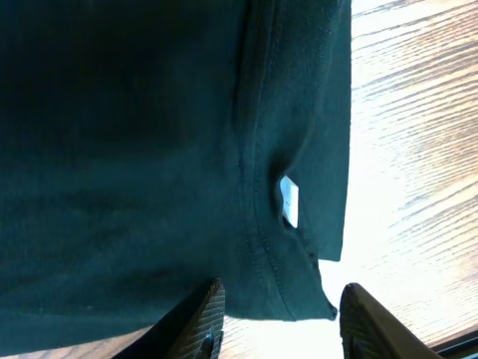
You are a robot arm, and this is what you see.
Input: lateral delta fingertips to the black fabric at pixel (149, 105)
Output: 64 mm to the left
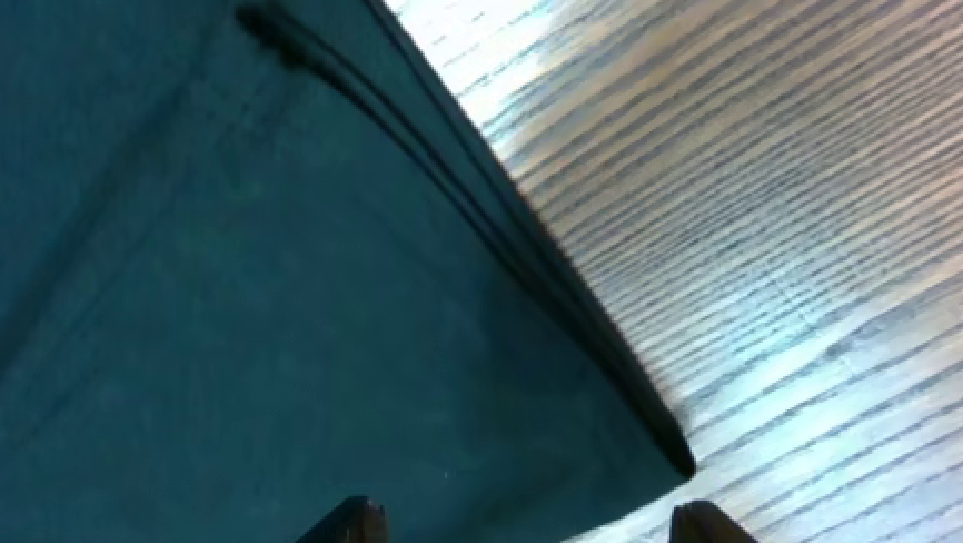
Input: lateral delta fingertips to the black fabric at pixel (207, 308)
Output: 89 mm to the left
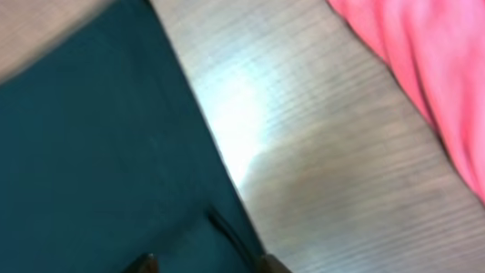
Input: lateral delta fingertips to the coral-red garment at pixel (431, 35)
Output: 129 mm to the right
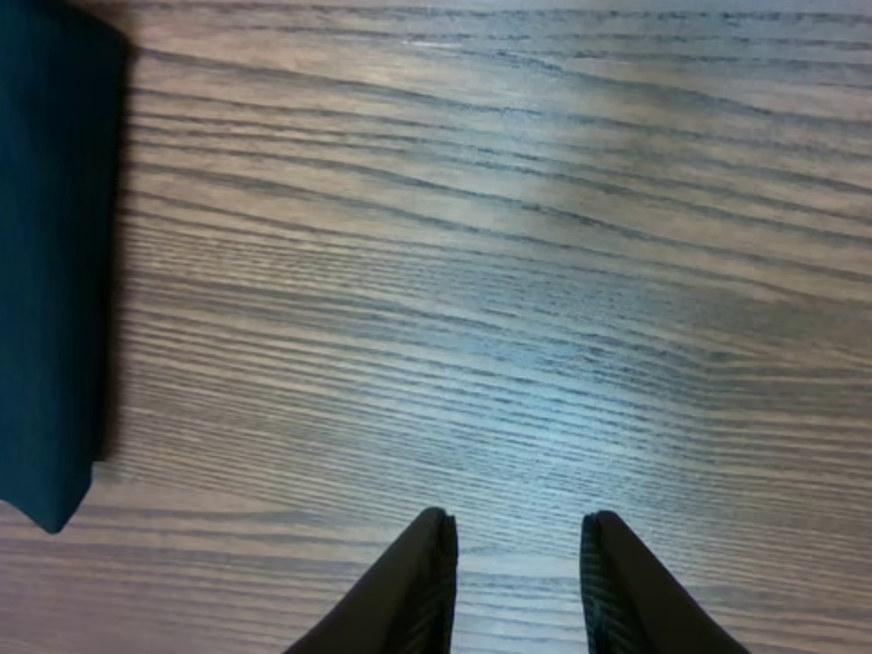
Input: lateral delta fingertips to the black fabric at pixel (31, 55)
Output: 125 mm to the left
